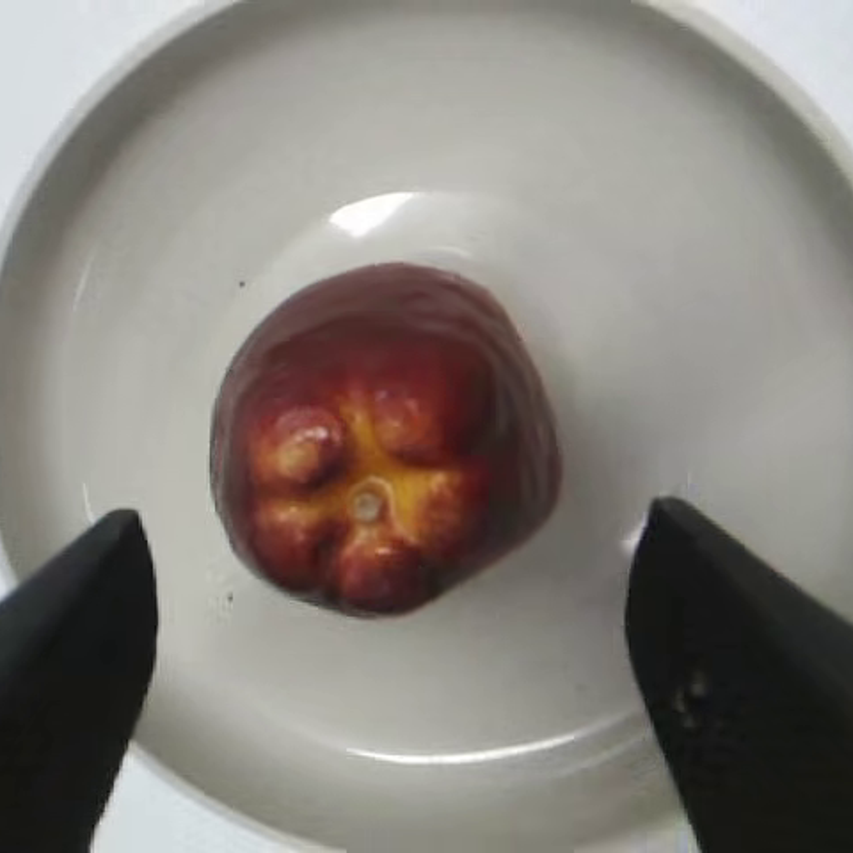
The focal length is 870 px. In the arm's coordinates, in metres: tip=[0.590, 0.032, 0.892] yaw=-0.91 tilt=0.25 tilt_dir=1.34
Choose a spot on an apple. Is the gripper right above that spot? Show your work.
Apple: at (382, 436)
Going straight down, the gripper lands at: (422, 504)
Gap right in the picture ≈ -0.007 m
Gap up in the picture ≈ 0.012 m
Picture right, in the arm's axes = (cos(yaw), sin(yaw)) = (cos(-0.91), sin(-0.91)) = (0.614, -0.790)
Picture up, in the arm's axes = (-sin(yaw), cos(yaw)) = (0.790, 0.614)
Move = gap right × picture right + gap up × picture up = -0.007 × (0.614, -0.790) + 0.012 × (0.790, 0.614) = (0.005, 0.013) m
Target = tip + move = (0.590, 0.032) + (0.005, 0.013) = (0.595, 0.045) m
Distance to move = √(0.005² + 0.013²) = 0.014 m
Lined up (within 0.02 m)? 0.014 < 0.02, so yes
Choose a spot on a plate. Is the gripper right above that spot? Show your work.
Plate: at (759, 267)
Going straight down, the gripper lands at: (422, 504)
Gap right in the picture ≈ 0.070 m
Gap up in the picture ≈ 0.034 m
Picture right, in the arm's axes = (cos(yaw), sin(yaw)) = (cos(-0.91), sin(-0.91)) = (0.614, -0.790)
Picture up, in the arm's axes = (-sin(yaw), cos(yaw)) = (0.790, 0.614)
Move = gap right × picture right + gap up × picture up = 0.070 × (0.614, -0.790) + 0.034 × (0.790, 0.614) = (0.070, -0.034) m
Target = tip + move = (0.590, 0.032) + (0.070, -0.034) = (0.660, -0.002) m
Distance to move = √(0.070² + (-0.034)²) = 0.078 m
Lined up (within 0.02 m)? 0.078 ≥ 0.02, so no
